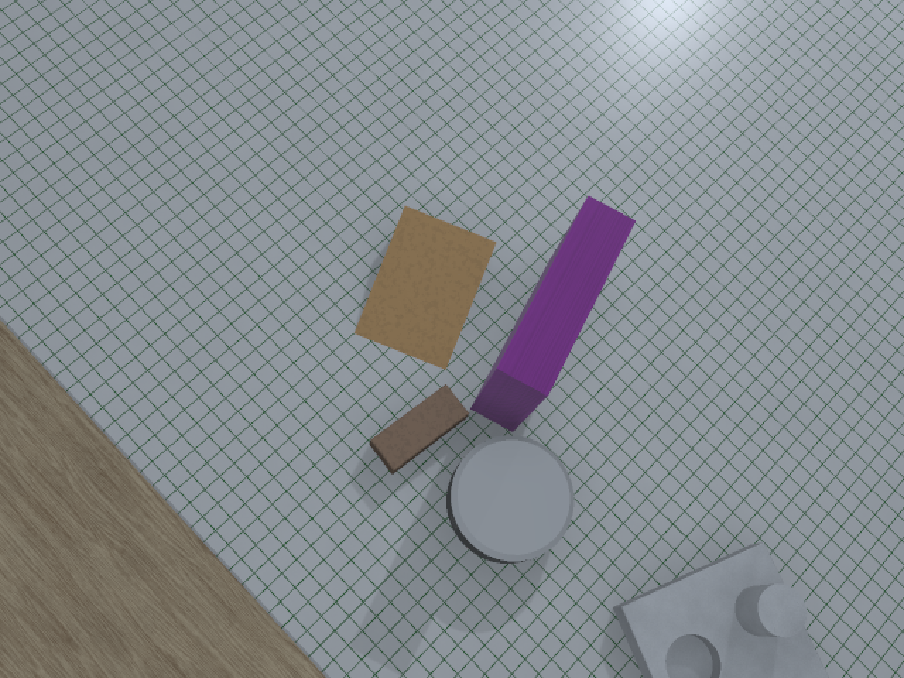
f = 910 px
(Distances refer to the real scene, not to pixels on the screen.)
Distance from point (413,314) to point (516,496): 0.15 metres
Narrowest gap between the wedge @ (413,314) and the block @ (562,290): 0.03 metres
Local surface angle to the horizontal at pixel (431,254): 18°
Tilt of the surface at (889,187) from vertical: 90°
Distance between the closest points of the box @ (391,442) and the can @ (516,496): 0.02 metres
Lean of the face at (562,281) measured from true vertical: 90°
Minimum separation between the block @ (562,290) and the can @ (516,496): 0.01 metres
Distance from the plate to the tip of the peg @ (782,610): 0.04 metres
